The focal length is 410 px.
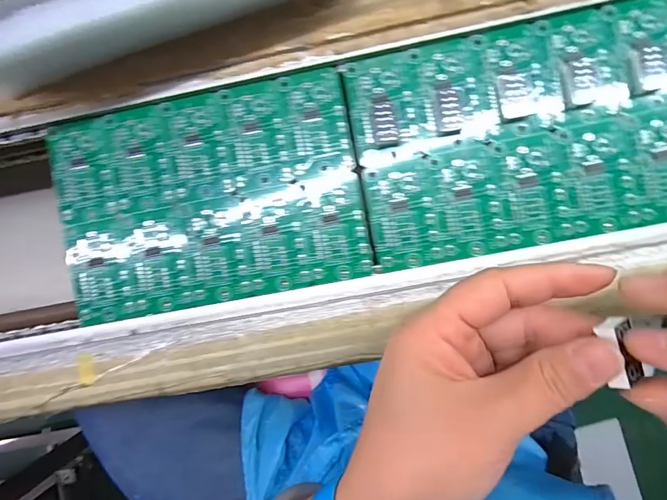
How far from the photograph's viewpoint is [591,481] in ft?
1.38

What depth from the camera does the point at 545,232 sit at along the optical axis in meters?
0.23

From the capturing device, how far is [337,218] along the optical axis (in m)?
0.24

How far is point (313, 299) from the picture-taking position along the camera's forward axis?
234 millimetres

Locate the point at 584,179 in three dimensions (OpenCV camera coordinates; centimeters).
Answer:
(14.1, -3.9, 22.6)

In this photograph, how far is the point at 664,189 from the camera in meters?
0.22

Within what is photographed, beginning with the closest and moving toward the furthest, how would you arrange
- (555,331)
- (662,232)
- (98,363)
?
1. (555,331)
2. (662,232)
3. (98,363)

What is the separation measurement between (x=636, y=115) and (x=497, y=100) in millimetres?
76

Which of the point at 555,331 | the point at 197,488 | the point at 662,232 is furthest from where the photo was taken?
the point at 197,488

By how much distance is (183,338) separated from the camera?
0.786ft

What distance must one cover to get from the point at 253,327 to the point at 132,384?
83 mm

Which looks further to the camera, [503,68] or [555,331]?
[503,68]

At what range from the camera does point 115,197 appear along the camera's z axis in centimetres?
25.3

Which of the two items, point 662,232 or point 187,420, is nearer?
point 662,232

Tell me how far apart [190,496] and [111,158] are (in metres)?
0.41

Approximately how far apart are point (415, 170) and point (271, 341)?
12.8 centimetres

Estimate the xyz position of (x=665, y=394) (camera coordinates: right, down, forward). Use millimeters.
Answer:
(116, 50, 139)

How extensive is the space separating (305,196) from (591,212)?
0.533ft

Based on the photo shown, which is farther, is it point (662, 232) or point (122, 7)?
point (662, 232)

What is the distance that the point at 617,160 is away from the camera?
8.82 inches

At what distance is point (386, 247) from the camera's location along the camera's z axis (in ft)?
0.78

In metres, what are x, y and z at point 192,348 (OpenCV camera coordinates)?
(-0.081, 0.057, 0.239)

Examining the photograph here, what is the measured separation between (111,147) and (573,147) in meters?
0.27
